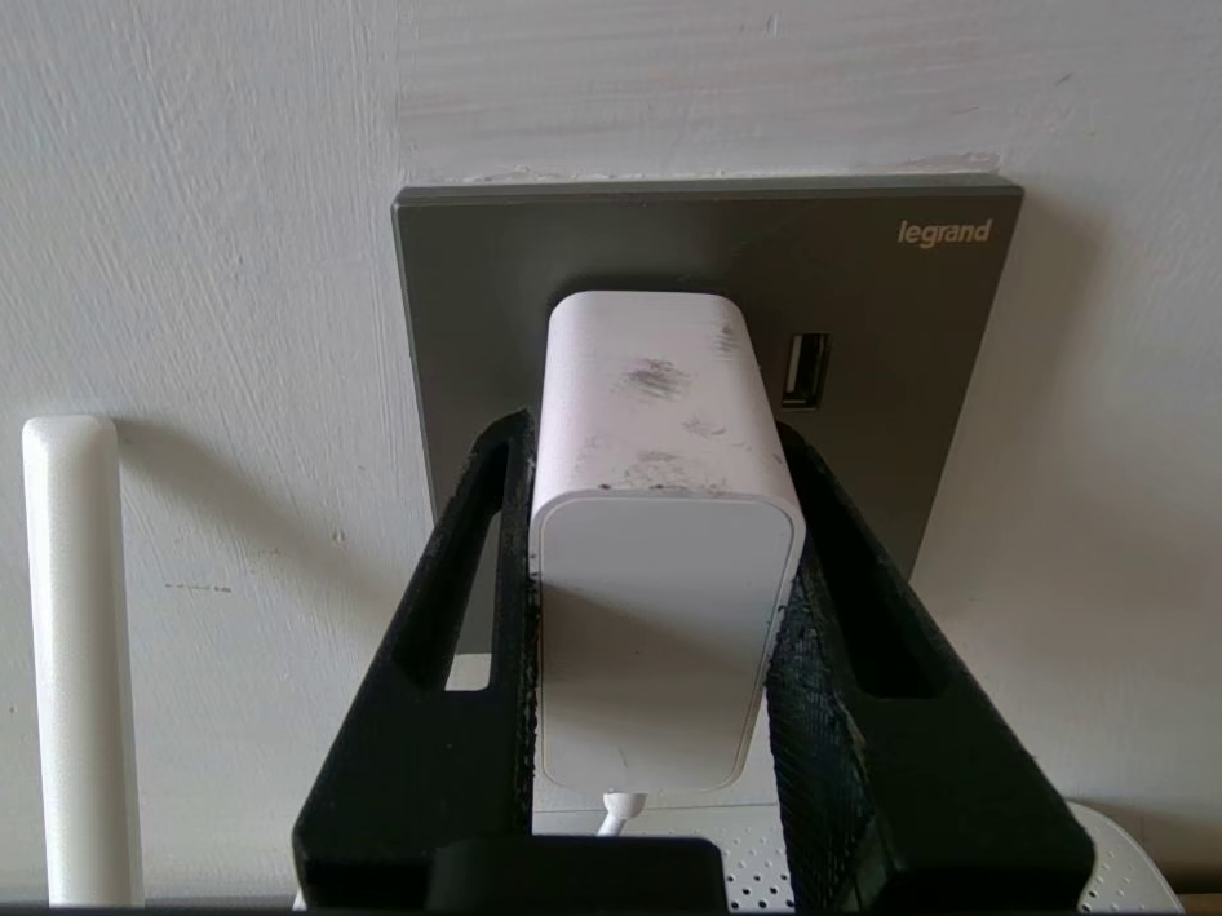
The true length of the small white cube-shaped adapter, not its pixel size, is 0.070 meters.
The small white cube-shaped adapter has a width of 0.030 meters.
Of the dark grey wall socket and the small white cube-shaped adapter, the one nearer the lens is the small white cube-shaped adapter.
